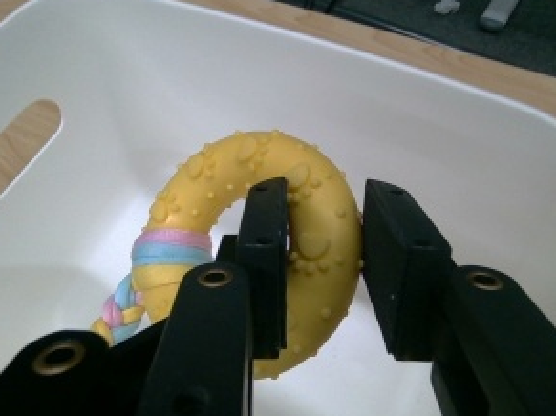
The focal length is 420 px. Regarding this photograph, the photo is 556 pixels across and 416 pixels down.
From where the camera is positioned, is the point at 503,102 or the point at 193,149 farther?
the point at 193,149

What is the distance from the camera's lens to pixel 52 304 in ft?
0.893

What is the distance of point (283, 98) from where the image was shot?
19.9 cm

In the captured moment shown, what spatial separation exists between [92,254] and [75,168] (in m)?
0.065

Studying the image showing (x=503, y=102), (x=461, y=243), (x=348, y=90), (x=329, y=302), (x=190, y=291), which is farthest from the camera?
(x=461, y=243)

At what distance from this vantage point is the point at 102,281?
0.933ft

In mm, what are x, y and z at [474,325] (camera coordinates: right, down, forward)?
(29, 17, 61)

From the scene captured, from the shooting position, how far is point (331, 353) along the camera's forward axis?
246 mm

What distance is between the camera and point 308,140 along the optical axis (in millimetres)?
217

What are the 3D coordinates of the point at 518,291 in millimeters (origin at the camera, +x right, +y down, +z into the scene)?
(40, 14, 67)

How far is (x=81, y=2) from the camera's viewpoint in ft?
0.671

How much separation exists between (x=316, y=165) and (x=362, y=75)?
0.077 meters

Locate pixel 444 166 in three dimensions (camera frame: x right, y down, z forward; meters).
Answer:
(0.073, -0.018, 0.179)

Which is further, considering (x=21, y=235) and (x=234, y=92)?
(x=21, y=235)

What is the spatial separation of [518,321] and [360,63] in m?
0.122

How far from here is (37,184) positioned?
23.9 cm

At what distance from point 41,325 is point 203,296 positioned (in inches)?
9.87

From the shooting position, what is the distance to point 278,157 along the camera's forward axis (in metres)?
0.105

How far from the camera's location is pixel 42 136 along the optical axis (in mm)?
355

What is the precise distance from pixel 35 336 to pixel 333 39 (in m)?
0.318

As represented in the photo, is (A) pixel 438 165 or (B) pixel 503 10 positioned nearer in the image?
(A) pixel 438 165

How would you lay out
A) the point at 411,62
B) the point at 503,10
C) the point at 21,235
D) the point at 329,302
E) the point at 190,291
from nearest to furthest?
the point at 190,291, the point at 329,302, the point at 21,235, the point at 411,62, the point at 503,10

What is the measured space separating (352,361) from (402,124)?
0.472ft
